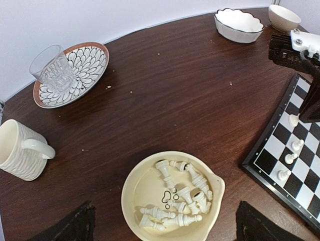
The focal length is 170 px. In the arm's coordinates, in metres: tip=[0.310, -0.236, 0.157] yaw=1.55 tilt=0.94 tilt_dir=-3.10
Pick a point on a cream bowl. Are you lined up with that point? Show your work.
Cream bowl: at (130, 187)
Spot straight below the gripper: (173, 212)
Offset right in the picture ≈ -0.058 m
Offset up in the picture ≈ 0.033 m
Picture right, in the arm's axes = (cos(yaw), sin(yaw)) = (cos(1.55), sin(1.55)) = (0.021, 1.000)
Picture up, in the arm's axes = (-sin(yaw), cos(yaw)) = (-1.000, 0.021)
Move = offset right × picture right + offset up × picture up = -0.058 × (0.021, 1.000) + 0.033 × (-1.000, 0.021) = (-0.034, -0.057) m
New position = tip + move = (0.310, -0.236) + (-0.034, -0.057) = (0.276, -0.293) m
Distance to move = √((-0.034)² + (-0.057)²) = 0.066 m
Lined up (within 0.02 m)? 0.066 ≥ 0.02, so no
